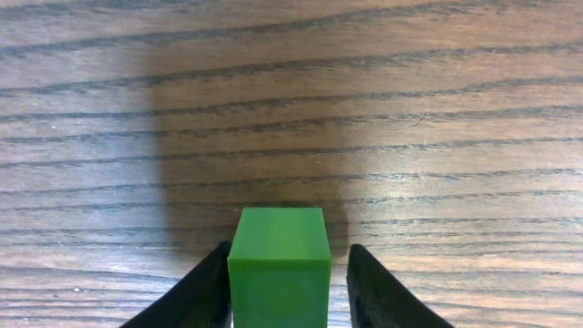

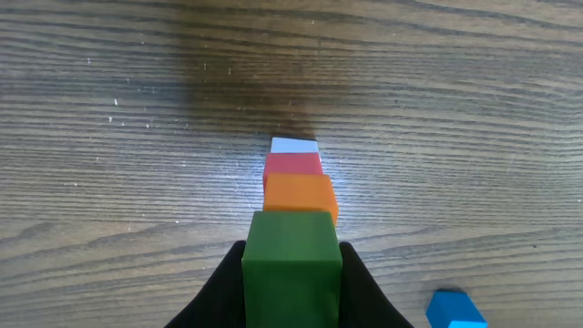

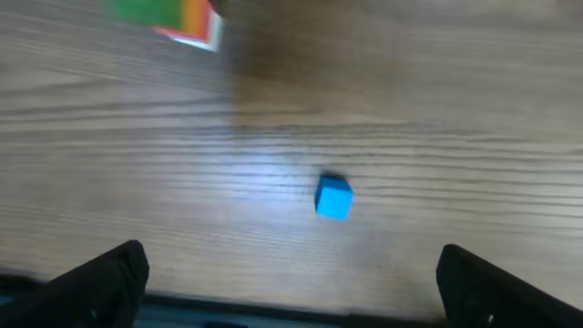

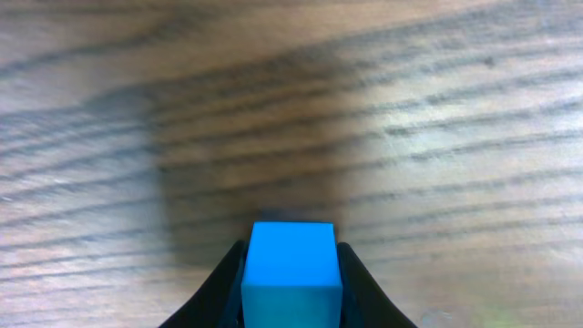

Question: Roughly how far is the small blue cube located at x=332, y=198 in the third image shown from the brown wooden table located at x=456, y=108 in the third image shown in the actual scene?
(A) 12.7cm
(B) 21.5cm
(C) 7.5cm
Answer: A

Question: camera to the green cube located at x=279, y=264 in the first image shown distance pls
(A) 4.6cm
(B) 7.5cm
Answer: B

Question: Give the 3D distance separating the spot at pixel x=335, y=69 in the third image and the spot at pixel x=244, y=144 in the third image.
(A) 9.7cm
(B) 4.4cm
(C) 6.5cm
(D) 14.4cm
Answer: A

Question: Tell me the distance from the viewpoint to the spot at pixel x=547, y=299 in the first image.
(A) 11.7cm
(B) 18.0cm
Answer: A

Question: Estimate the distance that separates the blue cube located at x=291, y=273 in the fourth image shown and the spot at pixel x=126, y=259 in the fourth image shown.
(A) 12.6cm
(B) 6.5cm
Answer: B

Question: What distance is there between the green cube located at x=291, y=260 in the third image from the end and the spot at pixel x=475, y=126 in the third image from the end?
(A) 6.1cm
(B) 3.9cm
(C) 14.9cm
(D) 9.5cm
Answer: C

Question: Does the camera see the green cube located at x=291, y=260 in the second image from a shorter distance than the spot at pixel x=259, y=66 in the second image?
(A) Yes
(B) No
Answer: A

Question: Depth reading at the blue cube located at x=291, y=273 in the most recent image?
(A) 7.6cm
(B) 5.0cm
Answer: A

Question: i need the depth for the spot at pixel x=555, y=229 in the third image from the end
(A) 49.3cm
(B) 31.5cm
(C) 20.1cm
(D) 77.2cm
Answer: C

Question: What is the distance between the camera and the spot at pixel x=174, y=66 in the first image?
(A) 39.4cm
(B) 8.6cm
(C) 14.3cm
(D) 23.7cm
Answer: B

